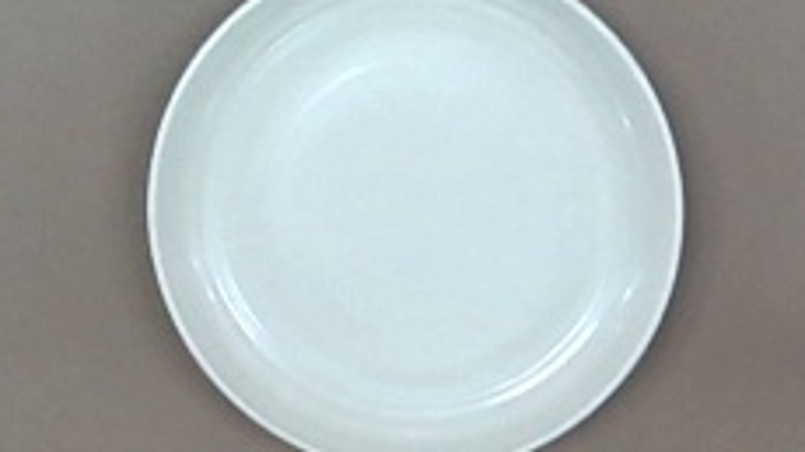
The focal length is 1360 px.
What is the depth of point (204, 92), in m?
0.50
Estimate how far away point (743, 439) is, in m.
0.55
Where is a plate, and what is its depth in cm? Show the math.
Position in the image: (414, 190)
Edges: (148, 210), (680, 210)
Apparent span = 680 - 148 = 532 px
Actual span ≈ 19.8 cm
Depth = focal length * actual span / apparent span = 1360 * 19.8 / 532 = 50.6 cm
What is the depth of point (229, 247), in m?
0.52
